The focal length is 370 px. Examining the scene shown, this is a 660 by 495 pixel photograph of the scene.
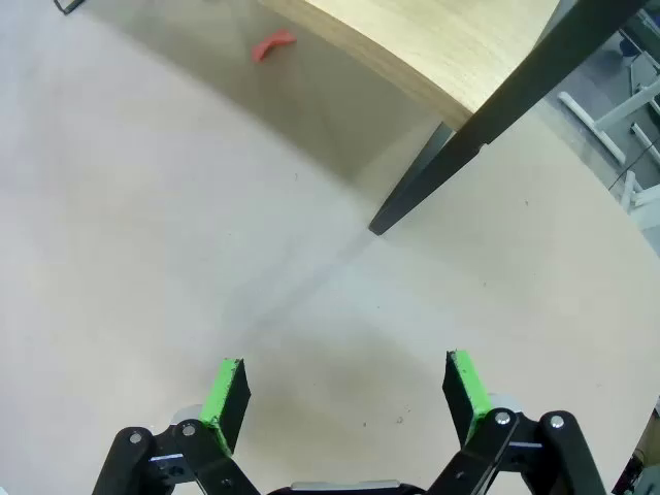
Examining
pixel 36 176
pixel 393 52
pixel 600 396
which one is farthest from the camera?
pixel 600 396

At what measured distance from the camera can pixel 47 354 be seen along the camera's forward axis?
0.731ft

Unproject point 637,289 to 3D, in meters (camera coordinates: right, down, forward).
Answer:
(0.327, 0.032, 0.297)

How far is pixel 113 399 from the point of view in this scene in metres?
0.226

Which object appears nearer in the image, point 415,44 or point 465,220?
point 415,44

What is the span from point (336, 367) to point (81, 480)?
0.231 m

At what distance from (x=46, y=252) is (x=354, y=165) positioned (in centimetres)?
25.4

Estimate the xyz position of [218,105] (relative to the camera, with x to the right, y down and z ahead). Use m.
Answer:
(-0.089, -0.121, 0.267)

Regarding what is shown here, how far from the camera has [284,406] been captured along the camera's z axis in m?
0.242

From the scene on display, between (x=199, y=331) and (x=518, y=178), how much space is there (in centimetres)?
28.6

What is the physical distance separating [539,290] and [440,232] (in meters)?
0.104

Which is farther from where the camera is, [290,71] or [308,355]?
[290,71]

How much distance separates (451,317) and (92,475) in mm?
310

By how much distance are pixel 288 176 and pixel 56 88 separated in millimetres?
246

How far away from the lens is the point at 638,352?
0.287 m

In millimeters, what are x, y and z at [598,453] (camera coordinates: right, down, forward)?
(271, 196, 266)

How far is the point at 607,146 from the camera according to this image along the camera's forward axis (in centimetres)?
133.5

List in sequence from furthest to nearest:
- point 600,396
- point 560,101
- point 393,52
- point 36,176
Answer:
point 560,101 → point 600,396 → point 36,176 → point 393,52

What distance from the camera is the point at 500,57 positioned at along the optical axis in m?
0.116

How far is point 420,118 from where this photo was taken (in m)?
0.287

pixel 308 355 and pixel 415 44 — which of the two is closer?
pixel 415 44

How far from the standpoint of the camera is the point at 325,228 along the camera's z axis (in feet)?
0.864

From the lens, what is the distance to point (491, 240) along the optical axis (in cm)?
27.9
